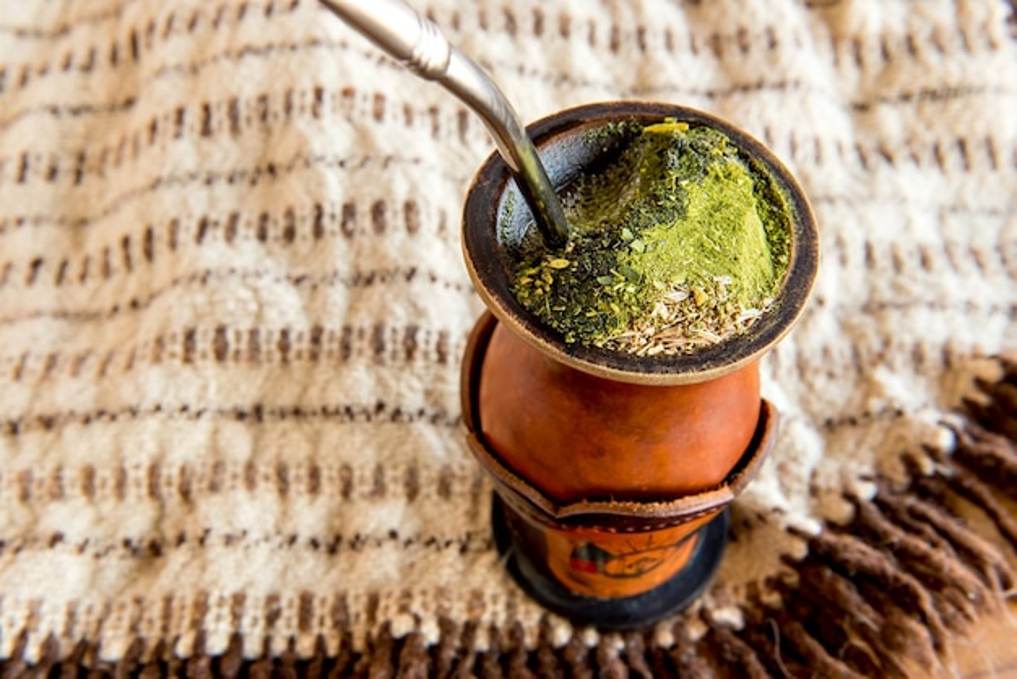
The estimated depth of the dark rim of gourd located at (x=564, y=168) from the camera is 326 mm.
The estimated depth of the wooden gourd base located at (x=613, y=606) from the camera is 386 mm.
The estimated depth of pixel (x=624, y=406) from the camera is 315 mm.
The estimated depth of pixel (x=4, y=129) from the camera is 478 mm.
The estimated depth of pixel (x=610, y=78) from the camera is 472 mm.
